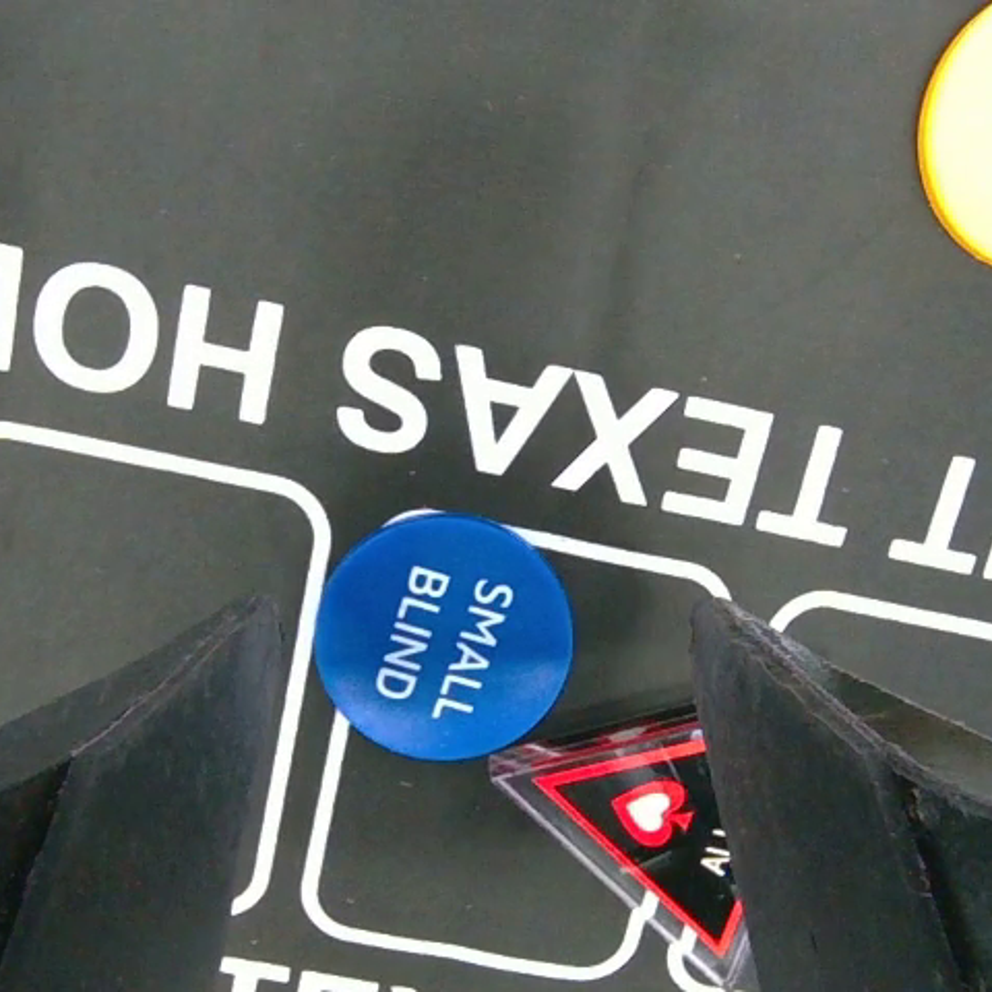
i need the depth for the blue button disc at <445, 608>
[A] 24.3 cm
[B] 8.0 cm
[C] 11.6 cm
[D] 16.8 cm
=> [D] 16.8 cm
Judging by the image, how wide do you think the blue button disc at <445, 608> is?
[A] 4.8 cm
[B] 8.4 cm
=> [A] 4.8 cm
